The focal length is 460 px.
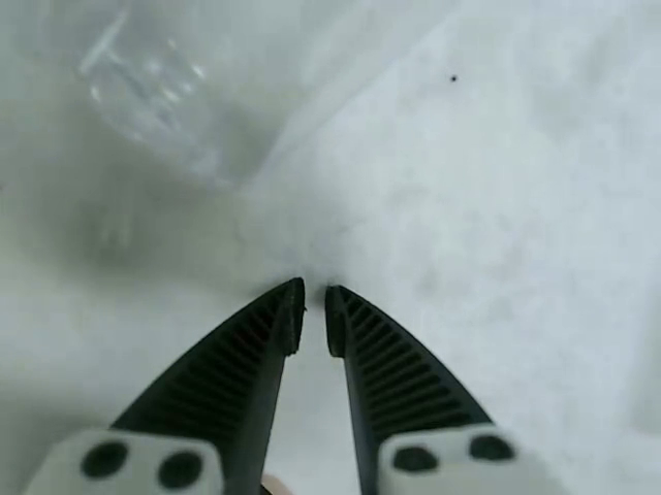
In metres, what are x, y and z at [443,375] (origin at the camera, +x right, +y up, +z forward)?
(0.021, -0.026, 0.096)

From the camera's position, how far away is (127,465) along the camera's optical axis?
0.236 ft

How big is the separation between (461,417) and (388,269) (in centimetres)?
5.4

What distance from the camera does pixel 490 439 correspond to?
3.13 inches

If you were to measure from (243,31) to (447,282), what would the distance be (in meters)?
0.085

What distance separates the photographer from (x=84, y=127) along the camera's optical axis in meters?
0.118

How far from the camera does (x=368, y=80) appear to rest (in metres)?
0.111

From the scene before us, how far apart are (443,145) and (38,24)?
10.0 centimetres

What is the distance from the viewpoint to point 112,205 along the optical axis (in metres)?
0.127

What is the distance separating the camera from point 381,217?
0.127m

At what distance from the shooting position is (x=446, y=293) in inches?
5.39

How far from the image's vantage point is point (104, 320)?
14.4cm

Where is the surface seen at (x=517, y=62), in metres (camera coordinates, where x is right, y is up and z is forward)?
(0.041, 0.043, 0.108)

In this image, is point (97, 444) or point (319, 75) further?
point (319, 75)

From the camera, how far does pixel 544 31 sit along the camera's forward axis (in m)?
0.105

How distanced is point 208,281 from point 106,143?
45mm

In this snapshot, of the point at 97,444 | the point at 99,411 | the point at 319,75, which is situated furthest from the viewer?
the point at 99,411

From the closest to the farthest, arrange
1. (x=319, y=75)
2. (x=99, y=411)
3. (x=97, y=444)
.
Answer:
(x=97, y=444) → (x=319, y=75) → (x=99, y=411)

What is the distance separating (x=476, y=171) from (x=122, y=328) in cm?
11.5

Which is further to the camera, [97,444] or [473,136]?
[473,136]

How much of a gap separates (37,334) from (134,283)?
4.0cm

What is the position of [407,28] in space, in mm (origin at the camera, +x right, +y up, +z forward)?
(15, 50, 106)

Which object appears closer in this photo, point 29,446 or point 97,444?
point 97,444
